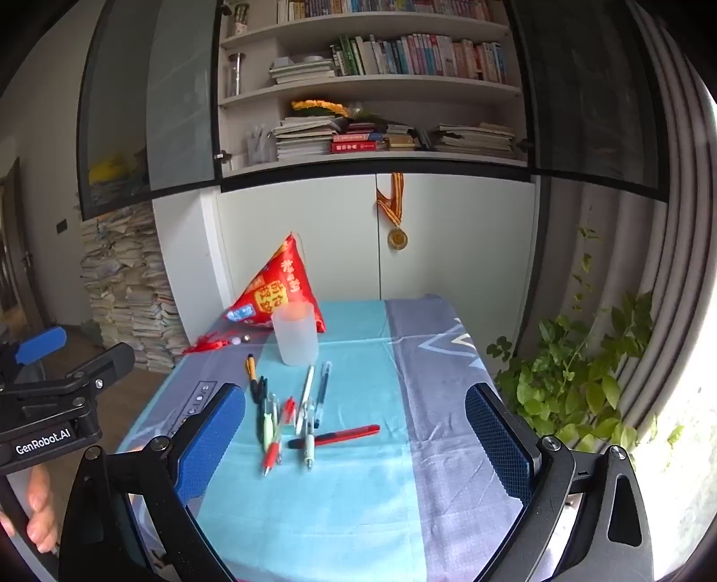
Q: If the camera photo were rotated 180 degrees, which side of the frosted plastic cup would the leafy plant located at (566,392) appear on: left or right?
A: Left.
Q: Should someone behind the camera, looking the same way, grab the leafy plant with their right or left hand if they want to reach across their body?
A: Left.
